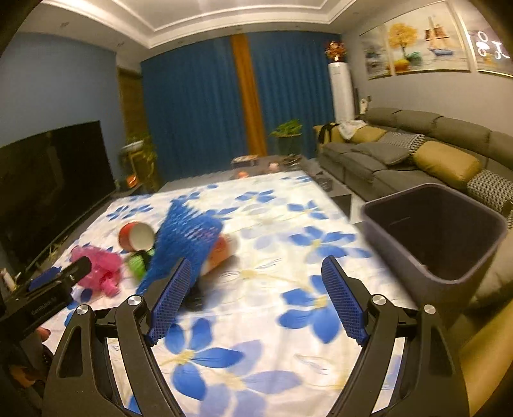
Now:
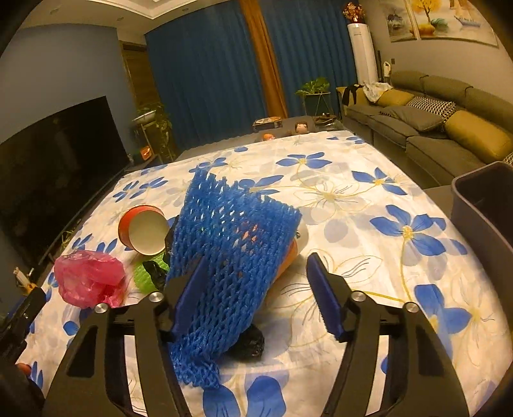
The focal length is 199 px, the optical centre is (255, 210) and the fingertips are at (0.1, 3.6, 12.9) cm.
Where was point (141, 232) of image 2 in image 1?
[138, 236]
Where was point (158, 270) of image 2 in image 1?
[148, 256]
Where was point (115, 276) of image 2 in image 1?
[115, 265]
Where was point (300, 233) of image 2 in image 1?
[231, 239]
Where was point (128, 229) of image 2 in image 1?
[128, 234]
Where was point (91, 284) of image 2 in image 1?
[98, 268]
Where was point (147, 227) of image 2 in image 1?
[142, 234]
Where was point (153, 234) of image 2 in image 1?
[145, 239]
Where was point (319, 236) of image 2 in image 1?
[249, 245]
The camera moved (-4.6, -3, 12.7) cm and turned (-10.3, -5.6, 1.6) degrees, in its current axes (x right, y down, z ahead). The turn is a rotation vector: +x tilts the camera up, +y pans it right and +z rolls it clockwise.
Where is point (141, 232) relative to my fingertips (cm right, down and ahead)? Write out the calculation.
Match in image 1: (138, 236)
Lens distortion: too large to triangulate
Depth ~ 19.4 cm
Right of the camera ~ -12.6 cm
Down from the camera ~ 2.5 cm
Offset = (right, down, depth) - fingertips = (-12.6, 2.5, 19.4) - (0.1, 3.6, 12.9) = (-12.7, -1.1, 6.5) cm
If I closed now, would that point be between the fingertips? no
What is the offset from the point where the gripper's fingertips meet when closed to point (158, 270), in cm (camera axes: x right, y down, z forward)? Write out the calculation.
Match in image 1: (148, 256)
Lens distortion: noticeable, but triangulation still works here
Corrected for the turn = (148, 256) rotated by (10.3, 5.6, -1.6) degrees = (175, 221)
Parallax in y = 221 - 270 = -49 px
Pixels from centre = 221 - 210 = 11 px
Depth = (focal length * move down - pixels from centre * move ahead) / parallax = (199 * (-3) - 11 * 12.7) / (-49) = (-597 - 139.7) / (-49) = -736.7 / (-49) = 15.0 cm
Right of the camera ~ -8.3 cm
Down from the camera ~ 5.1 cm
Offset = (right, down, depth) - fingertips = (-8.3, 5.1, 15.0) - (0.1, 3.6, 12.9) = (-8.4, 1.5, 2.1) cm
If I closed now, would that point be between the fingertips? no
